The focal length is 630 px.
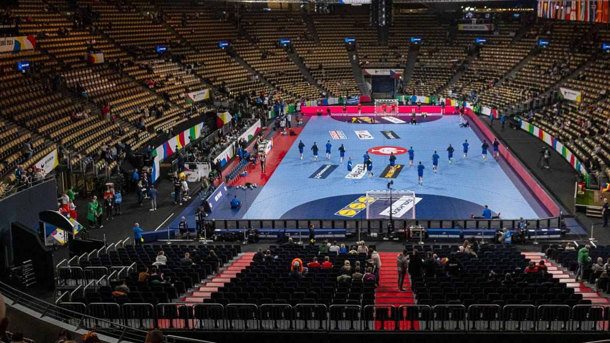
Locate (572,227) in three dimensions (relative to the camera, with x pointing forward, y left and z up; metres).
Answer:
(22.00, -9.50, -1.99)

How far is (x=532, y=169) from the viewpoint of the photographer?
29760 mm

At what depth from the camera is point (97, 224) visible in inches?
934

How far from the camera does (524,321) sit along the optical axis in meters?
12.4

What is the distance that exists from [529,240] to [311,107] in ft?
104

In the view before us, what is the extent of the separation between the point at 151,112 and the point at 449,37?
34.8 metres

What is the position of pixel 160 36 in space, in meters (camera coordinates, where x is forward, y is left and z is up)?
(47.79, 10.72, 10.05)

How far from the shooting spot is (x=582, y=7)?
36.9 meters

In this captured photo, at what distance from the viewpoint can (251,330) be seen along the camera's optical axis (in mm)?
12817

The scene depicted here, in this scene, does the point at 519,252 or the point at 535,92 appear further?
the point at 535,92

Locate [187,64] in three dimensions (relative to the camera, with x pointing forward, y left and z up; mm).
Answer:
(46541, 8513, 7782)

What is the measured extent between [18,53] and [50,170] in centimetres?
1142

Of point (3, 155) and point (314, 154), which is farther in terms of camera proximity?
point (314, 154)

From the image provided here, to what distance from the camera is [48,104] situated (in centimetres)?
3026

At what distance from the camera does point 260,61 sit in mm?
54818

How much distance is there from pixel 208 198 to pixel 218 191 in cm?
128

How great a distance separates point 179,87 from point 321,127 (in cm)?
1000

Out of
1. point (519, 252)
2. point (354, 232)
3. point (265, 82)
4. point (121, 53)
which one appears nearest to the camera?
point (519, 252)

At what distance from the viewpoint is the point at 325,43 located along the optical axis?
200 feet

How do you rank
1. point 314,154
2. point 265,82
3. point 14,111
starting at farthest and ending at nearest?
point 265,82 → point 314,154 → point 14,111

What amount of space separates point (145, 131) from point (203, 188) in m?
6.73

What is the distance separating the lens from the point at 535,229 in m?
21.8

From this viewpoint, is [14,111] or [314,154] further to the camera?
[314,154]
